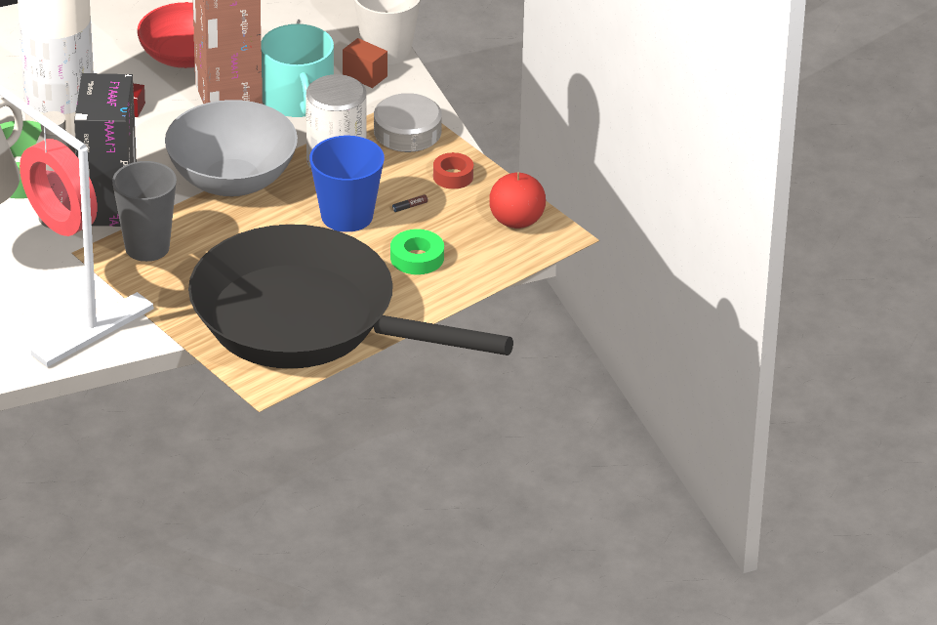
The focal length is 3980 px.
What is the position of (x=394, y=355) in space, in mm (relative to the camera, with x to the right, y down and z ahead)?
(-104, 61, 5596)

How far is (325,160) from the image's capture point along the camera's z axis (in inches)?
190.42

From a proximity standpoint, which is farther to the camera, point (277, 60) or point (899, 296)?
point (899, 296)

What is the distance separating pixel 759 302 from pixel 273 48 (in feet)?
2.272

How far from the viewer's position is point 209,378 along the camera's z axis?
218.53 inches

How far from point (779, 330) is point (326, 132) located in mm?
1028

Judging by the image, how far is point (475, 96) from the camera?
608.0 cm

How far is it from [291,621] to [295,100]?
69.1 cm

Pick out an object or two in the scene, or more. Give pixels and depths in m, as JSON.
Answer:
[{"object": "mug", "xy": [294, 65], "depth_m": 4.965}, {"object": "cup", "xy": [346, 181], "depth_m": 4.767}]

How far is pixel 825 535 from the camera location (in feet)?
17.455

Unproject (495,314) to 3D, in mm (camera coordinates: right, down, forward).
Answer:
(38, 3, 5670)

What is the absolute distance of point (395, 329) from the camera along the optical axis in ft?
15.164

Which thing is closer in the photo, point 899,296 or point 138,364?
point 138,364

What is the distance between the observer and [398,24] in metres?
5.058

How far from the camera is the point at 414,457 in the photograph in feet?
17.810

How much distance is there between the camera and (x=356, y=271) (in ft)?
15.569

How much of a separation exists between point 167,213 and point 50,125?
261 millimetres
